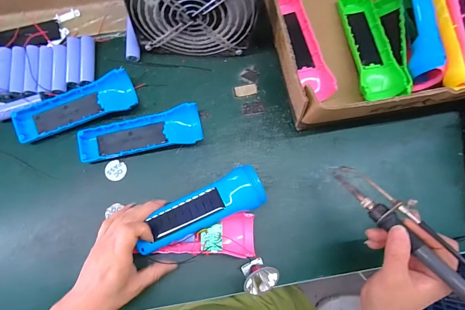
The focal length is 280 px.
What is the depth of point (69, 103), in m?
0.361
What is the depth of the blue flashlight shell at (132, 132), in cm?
36.8
